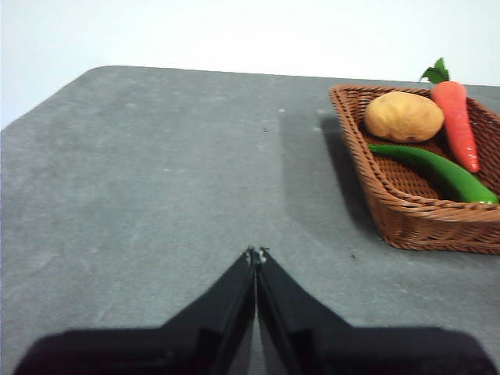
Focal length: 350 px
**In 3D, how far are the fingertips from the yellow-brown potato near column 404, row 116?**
365 mm.

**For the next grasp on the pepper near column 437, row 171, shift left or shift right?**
Right.

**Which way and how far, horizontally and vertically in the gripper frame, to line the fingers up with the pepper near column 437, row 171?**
183 mm to the right / 38 mm down.

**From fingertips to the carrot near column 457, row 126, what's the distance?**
393 mm.

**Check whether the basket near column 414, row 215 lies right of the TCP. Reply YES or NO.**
YES.

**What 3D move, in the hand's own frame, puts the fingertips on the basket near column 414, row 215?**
114 mm to the right / 36 mm down / 117 mm forward.

